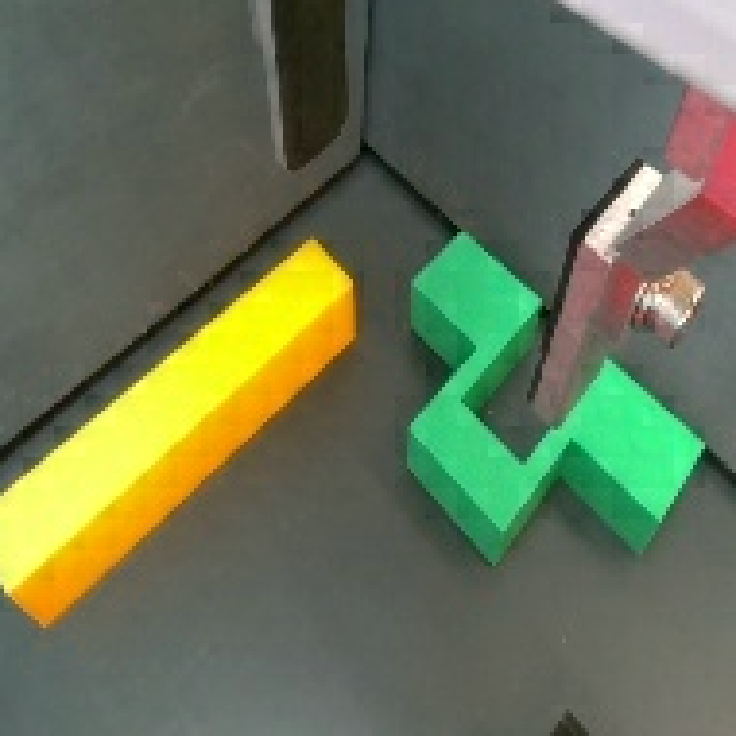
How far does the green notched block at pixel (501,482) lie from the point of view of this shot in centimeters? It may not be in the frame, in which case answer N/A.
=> Around 29 cm
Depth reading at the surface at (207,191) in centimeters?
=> Around 36 cm
